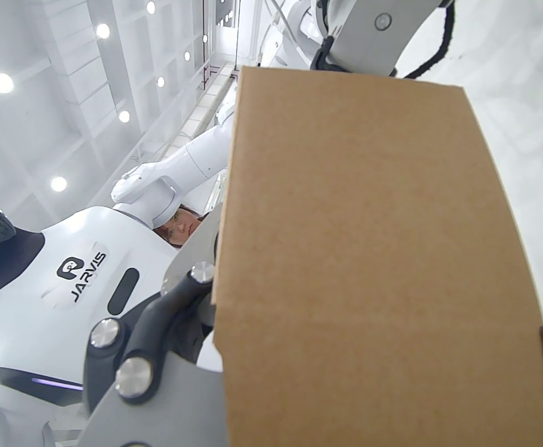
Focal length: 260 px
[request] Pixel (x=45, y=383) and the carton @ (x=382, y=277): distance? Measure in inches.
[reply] 17.1 in.
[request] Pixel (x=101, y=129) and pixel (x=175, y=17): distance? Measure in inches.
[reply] 127.4 in.
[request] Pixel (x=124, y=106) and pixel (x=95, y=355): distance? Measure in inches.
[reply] 243.9 in.
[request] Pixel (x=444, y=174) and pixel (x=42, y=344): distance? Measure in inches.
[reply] 17.0 in.
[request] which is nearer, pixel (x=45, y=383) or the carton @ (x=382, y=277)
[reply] The carton @ (x=382, y=277).
